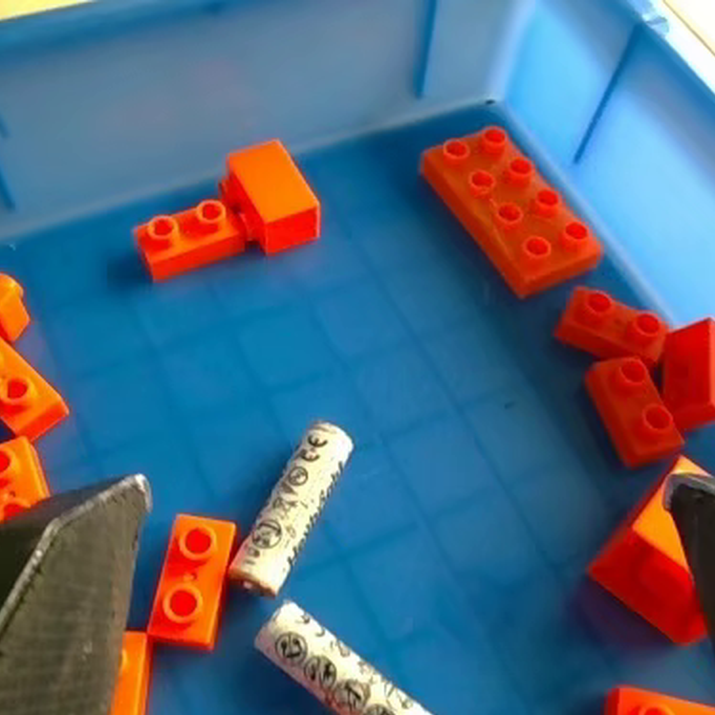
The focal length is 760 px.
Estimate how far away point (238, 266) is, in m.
0.240
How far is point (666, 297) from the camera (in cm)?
23.8
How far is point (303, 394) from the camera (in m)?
0.223
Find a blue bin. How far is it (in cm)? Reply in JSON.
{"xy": [10, 144], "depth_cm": 21.2}
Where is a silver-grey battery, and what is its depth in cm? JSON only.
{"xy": [295, 641], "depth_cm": 17.6}
